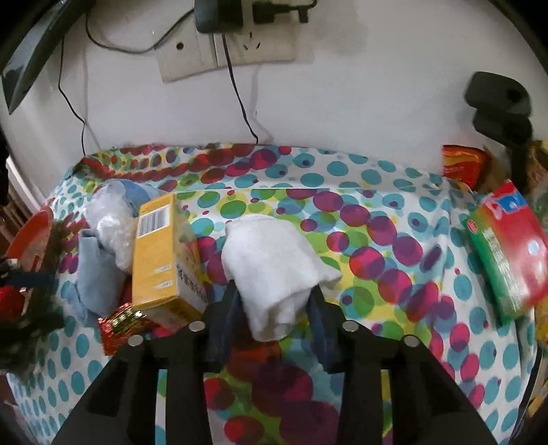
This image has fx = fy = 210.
To slide the yellow box at (168, 289) away from the centre of the photo, which side of it should I push, left or right?
(A) left
(B) right
(B)
In a vertically flipped version of this photo, is the yellow box at (168, 289) on the right or left?
(A) right
(B) left
(B)
